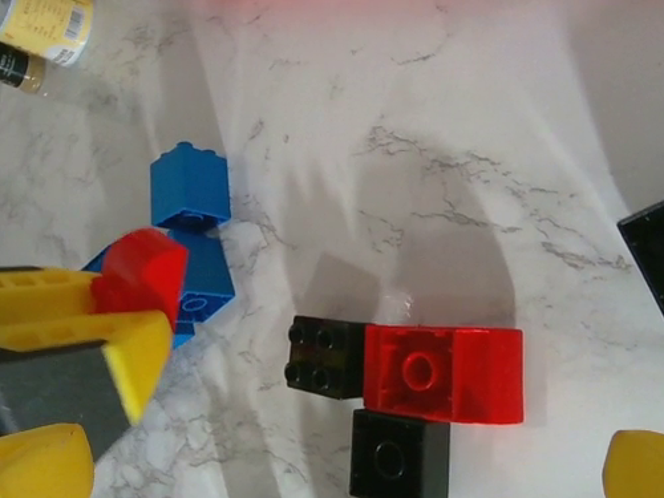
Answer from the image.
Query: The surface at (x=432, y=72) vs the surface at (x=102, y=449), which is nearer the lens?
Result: The surface at (x=102, y=449).
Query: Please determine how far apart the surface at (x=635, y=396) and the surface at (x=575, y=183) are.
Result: 0.072 meters.
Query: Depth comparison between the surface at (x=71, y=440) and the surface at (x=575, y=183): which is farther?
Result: The surface at (x=575, y=183).
